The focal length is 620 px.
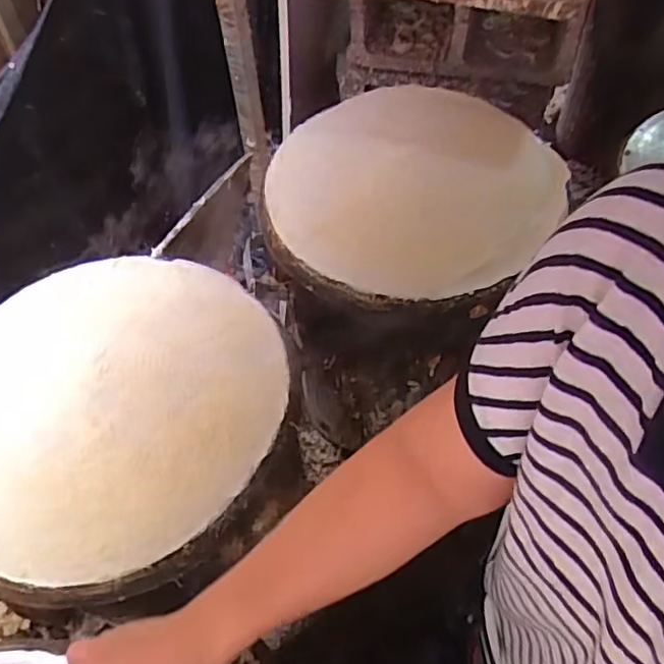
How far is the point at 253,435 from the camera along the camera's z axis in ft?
1.976

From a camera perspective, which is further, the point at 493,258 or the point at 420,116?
the point at 420,116

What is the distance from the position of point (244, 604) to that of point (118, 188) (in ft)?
4.518

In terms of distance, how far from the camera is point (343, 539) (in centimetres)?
42.0

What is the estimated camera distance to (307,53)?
3.885ft

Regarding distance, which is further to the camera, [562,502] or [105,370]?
[105,370]

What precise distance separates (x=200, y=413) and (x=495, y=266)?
36.2 cm

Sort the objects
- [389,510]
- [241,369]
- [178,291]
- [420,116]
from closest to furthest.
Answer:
[389,510] < [241,369] < [178,291] < [420,116]

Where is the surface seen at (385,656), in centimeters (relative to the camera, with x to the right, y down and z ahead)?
(10.4, 63.6, 120.9)

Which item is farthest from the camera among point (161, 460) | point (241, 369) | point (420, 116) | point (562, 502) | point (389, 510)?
point (420, 116)

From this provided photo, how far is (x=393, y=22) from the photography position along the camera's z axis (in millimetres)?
1138

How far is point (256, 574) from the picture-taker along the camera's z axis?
1.364 ft

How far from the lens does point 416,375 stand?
0.842 m

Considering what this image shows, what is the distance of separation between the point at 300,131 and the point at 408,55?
35.9 cm

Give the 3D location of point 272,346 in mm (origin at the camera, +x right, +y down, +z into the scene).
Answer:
(-64, 16, 665)

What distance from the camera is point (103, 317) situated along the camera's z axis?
0.691 meters

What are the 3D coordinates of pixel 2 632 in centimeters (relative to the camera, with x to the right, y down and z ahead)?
(-31.3, 28.6, 58.3)

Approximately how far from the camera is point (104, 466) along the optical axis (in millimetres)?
586

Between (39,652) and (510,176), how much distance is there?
0.714 metres

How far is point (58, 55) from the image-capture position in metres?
1.265

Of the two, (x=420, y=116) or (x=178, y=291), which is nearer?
(x=178, y=291)

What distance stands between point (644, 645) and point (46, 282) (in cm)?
68.4

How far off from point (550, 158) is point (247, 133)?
2.642ft
